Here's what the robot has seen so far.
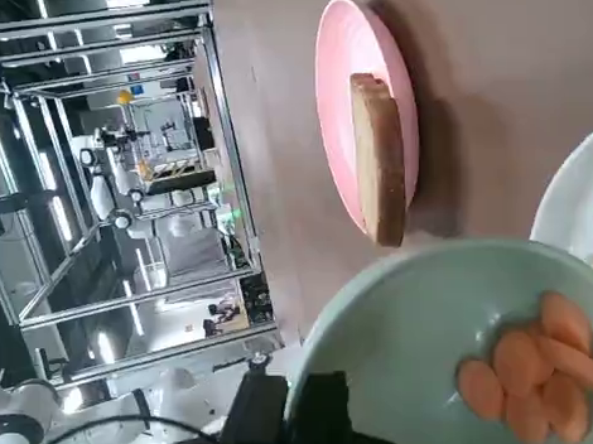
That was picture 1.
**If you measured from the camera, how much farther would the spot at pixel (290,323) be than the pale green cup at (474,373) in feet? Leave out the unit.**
4.1

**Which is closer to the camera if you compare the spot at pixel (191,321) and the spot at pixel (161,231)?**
spot at pixel (161,231)

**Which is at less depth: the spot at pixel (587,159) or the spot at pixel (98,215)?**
spot at pixel (587,159)

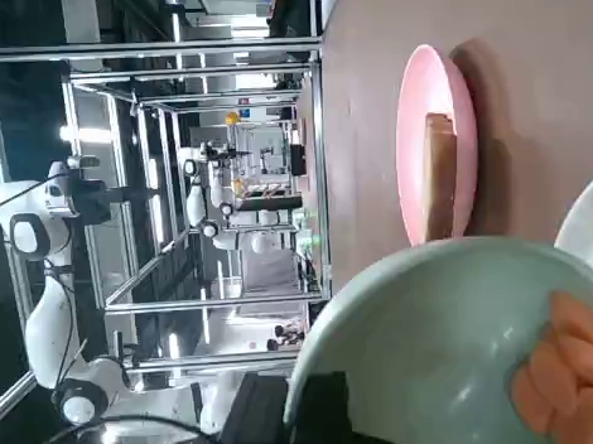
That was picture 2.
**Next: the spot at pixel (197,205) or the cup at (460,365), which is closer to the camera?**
cup at (460,365)

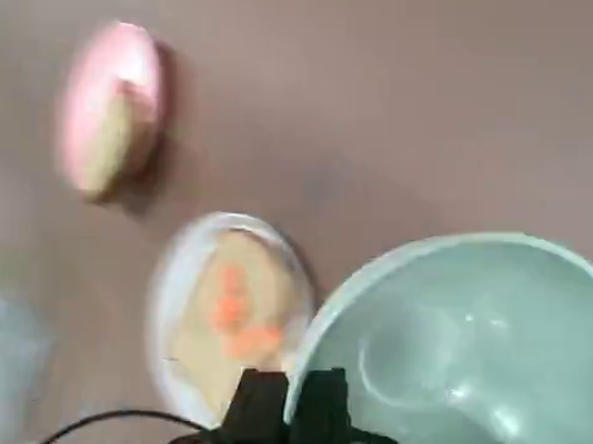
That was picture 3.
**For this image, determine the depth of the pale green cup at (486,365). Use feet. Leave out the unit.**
0.6

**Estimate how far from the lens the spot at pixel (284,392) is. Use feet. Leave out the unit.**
0.4

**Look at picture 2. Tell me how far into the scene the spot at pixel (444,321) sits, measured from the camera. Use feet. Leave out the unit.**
0.6

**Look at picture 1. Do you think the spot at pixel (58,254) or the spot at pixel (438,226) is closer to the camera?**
spot at pixel (438,226)

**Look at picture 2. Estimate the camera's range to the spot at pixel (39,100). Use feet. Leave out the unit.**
14.8

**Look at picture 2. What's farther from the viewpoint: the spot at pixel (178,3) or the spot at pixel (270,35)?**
spot at pixel (178,3)

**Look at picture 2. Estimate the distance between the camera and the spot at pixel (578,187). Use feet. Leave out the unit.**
0.8

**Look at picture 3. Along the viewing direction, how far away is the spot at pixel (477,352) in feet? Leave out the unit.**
0.6

